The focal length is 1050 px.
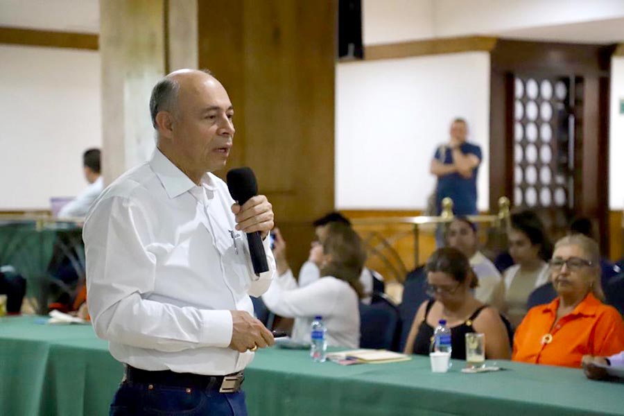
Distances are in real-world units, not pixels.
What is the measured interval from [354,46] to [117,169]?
205cm

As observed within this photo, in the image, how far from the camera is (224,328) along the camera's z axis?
2.32 m

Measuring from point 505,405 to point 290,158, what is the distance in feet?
11.7

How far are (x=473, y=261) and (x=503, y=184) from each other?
673 centimetres

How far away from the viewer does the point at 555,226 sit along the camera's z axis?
13445 millimetres

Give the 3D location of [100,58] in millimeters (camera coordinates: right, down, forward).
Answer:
(-1316, -931, 6562)

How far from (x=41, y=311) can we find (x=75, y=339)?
329 centimetres

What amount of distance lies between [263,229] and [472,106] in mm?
10578

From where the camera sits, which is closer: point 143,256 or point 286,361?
point 143,256

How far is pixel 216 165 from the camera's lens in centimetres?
241

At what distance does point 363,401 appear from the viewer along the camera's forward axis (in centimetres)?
352

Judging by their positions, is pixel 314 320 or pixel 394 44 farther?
pixel 394 44

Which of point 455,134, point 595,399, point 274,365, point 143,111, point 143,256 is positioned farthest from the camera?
point 455,134

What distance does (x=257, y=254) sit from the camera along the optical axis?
242 centimetres

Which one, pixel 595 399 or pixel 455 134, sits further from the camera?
pixel 455 134

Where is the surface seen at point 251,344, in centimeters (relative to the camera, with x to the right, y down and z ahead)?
(-14, 31, 236)

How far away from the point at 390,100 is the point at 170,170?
441 inches

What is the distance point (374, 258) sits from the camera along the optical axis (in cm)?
1266

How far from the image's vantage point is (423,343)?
4691 mm

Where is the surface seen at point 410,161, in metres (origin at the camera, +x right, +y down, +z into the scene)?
(1.24, -0.58, 13.24)

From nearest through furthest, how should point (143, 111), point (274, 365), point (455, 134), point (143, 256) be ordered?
point (143, 256), point (274, 365), point (143, 111), point (455, 134)

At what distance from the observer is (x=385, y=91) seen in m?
13.5

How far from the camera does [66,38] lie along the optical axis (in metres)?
12.8
